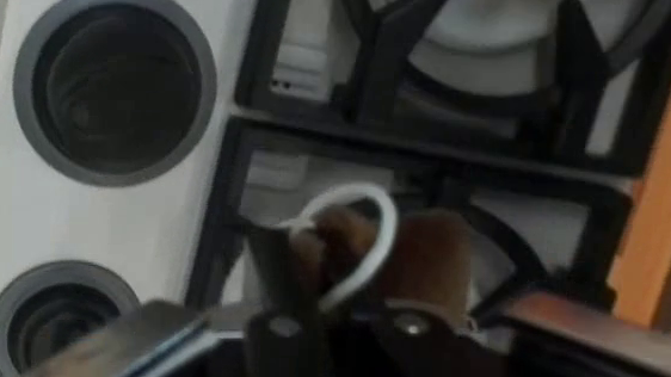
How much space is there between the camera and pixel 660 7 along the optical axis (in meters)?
0.282

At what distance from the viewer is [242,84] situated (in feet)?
0.831

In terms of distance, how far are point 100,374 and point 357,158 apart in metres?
0.163

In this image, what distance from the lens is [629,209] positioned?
0.985 ft

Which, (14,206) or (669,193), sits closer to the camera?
(14,206)

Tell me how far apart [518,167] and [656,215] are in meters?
0.069

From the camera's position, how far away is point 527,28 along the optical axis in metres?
0.271

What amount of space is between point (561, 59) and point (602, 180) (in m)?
0.046

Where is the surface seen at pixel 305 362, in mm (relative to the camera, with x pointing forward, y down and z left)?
(112, 22, 4)

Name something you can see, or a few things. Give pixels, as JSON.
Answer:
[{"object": "brown doll", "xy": [431, 259]}]

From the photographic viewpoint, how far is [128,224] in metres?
0.255

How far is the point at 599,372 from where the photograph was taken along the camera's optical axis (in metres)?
0.123

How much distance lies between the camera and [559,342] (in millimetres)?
128

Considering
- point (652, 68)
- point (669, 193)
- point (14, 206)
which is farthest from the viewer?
point (669, 193)

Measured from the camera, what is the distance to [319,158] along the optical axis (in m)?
0.263

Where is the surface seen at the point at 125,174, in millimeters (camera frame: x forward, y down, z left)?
(249, -4, 61)

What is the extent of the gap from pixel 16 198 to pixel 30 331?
0.041 m

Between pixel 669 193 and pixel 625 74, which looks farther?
pixel 669 193
